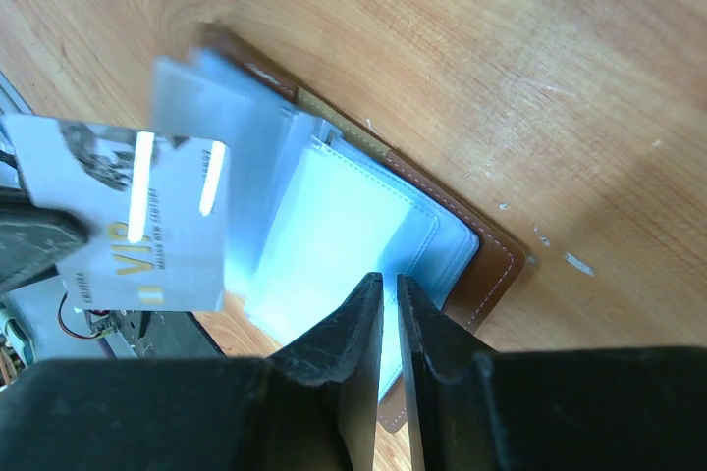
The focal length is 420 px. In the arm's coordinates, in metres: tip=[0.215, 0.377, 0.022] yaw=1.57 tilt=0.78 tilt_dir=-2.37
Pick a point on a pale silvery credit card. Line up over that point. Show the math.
Pale silvery credit card: at (135, 181)
Spot straight below the gripper: (398, 272)
Error right in the image ≈ -0.051 m
Error up in the image ≈ 0.041 m
Image right, in the arm's axes = (cos(yaw), sin(yaw)) = (cos(1.57), sin(1.57)) = (0.001, 1.000)
Image up, in the arm's axes = (-sin(yaw), cos(yaw)) = (-1.000, 0.001)
Move = error right × image right + error up × image up = -0.051 × (0.001, 1.000) + 0.041 × (-1.000, 0.001) = (-0.041, -0.051) m
Goal = tip + move = (0.215, 0.377) + (-0.041, -0.051) = (0.174, 0.326) m
Length of the move = √((-0.041)² + (-0.051)²) = 0.065 m
Lined up before the move (within 0.02 m)? 0.065 ≥ 0.02, so no
